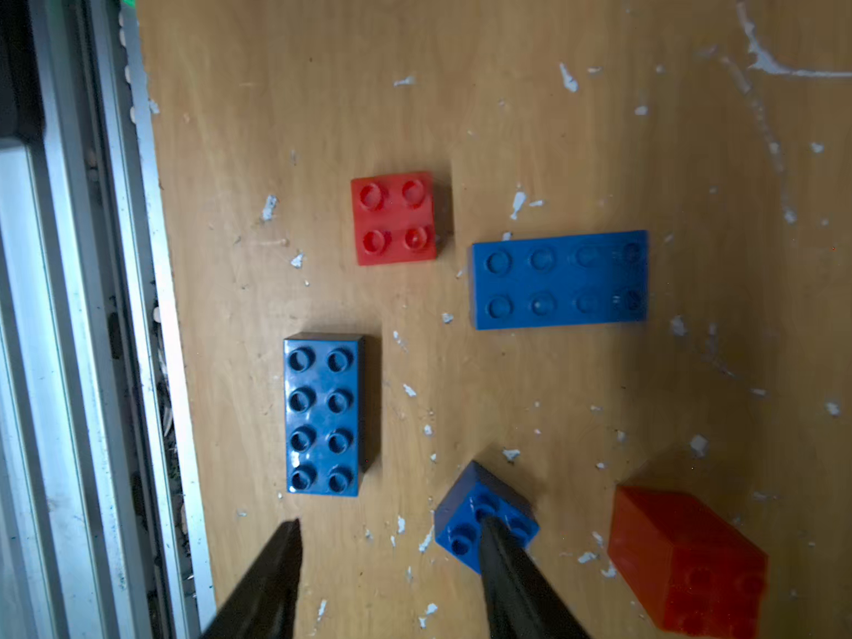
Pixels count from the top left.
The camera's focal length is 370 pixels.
Which way is the red square studded plastic brick at (692, 569) from the gripper, left or right? Right.
Is the blue oblong lego brick at (552, 281) left or right of the gripper, and by how much? Right 6.4 centimetres.
Find the gripper-frame vertical offset from the pointing axis to the blue oblong lego brick at (552, 281). Up 4.0 centimetres.
